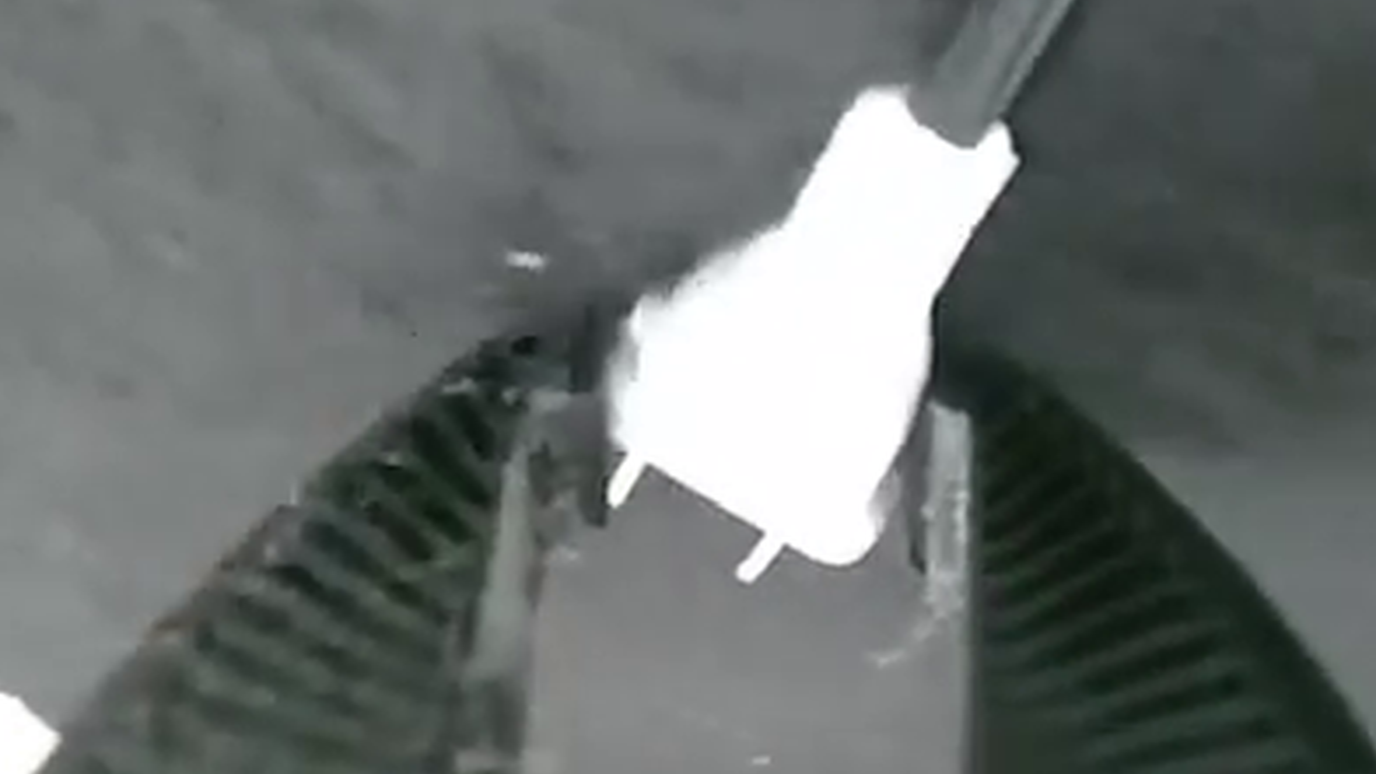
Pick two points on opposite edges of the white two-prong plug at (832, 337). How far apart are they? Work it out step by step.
Actual size ≈ 1.9 cm
Edge pixels: (681, 280), (930, 374)
Size in pixels = √((930 - 681)² + (374 - 280)²) = 266 px
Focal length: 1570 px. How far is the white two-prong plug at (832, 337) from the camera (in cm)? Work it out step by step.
Depth = focal length · actual size / size in pixels = 1570 · 1.9 / 266 = 11.2 cm
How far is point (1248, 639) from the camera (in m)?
0.09
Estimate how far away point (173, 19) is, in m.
0.11
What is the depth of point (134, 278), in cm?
13.7
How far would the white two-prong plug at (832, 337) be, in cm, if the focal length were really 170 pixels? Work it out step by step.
Depth = focal length · actual size / size in pixels = 170 · 1.9 / 266 = 1.2 cm
